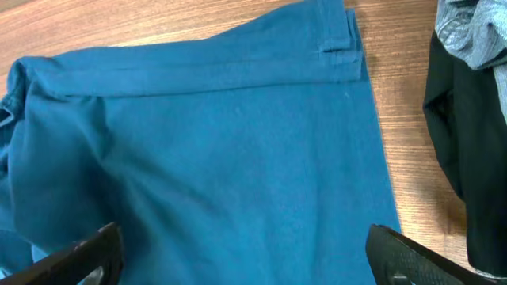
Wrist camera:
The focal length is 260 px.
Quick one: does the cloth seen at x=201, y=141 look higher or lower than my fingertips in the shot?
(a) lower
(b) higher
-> (b)
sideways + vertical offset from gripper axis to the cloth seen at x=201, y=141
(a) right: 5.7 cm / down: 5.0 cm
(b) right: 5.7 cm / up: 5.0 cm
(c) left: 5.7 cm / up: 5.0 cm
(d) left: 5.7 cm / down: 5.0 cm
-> (d)
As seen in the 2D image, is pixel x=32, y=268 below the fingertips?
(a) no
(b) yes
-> (b)
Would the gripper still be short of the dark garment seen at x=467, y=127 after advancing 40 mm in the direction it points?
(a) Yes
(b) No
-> (a)
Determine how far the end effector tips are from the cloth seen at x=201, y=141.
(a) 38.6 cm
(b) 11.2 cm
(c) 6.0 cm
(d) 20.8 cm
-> (d)
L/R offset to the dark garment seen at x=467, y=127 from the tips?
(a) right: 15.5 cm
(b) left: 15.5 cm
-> (a)
